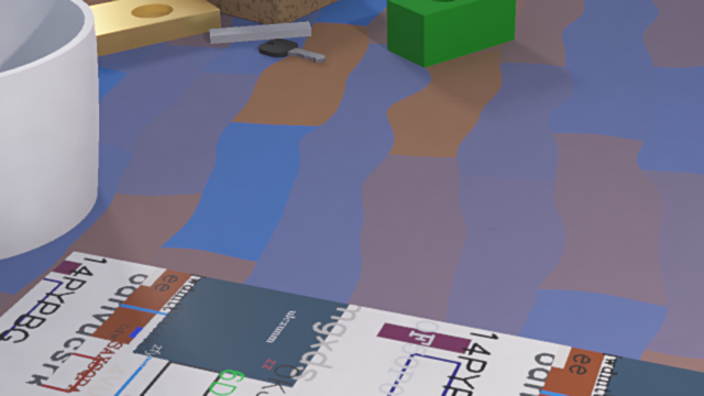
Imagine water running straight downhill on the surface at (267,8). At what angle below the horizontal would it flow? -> 90°.
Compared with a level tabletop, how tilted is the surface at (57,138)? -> 84°.
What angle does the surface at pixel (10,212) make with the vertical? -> 8°.
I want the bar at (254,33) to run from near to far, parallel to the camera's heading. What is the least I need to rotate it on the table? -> 83°.
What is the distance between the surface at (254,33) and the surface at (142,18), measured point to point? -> 7.5 centimeters.
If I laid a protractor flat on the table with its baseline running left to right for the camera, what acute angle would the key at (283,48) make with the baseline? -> 37°.
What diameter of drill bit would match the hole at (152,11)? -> 2.6 centimeters.
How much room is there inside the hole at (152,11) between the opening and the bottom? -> 0.5 centimeters.
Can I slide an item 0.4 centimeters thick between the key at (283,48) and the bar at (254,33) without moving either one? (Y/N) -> Y.
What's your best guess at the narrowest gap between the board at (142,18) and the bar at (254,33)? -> 0.8 centimeters.
